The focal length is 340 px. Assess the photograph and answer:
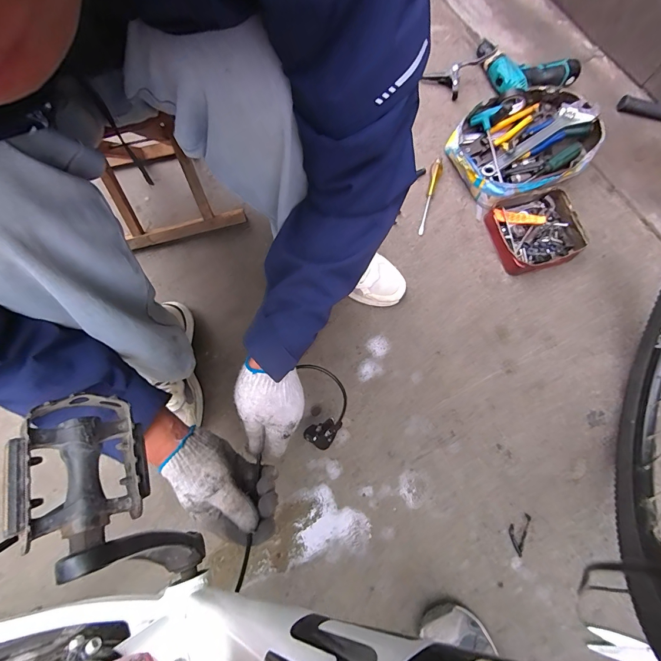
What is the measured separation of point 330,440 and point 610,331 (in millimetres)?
603

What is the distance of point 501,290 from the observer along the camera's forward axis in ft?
2.343

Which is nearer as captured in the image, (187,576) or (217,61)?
(217,61)

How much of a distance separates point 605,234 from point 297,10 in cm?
85.5

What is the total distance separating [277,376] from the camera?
1.269 ft

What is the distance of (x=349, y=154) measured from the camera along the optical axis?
0.279 m

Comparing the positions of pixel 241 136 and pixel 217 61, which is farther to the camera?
pixel 241 136

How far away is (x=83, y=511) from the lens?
8.28 inches

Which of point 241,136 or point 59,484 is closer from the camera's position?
point 241,136

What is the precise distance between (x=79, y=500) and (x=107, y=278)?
0.720 feet

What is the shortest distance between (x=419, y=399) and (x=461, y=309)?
0.682 feet

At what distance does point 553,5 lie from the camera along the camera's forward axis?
96.3cm

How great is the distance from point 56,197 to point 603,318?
0.882 metres

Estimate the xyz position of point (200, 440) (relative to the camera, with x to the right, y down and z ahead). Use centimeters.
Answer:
(-15.9, 13.5, 41.3)

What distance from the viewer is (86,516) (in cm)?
21.0

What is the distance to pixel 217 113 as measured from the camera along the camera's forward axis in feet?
0.859

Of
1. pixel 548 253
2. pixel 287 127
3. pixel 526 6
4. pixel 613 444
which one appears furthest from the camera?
pixel 526 6

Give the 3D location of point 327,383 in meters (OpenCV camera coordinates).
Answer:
(-0.006, 0.103, 0.665)

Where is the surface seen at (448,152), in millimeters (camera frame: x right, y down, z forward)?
(271, -409, 779)

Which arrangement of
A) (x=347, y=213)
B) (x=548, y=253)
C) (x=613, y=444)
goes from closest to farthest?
(x=347, y=213)
(x=613, y=444)
(x=548, y=253)

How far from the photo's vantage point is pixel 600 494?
0.603m

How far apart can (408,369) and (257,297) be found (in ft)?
1.153

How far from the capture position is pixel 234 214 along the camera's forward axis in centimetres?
74.8
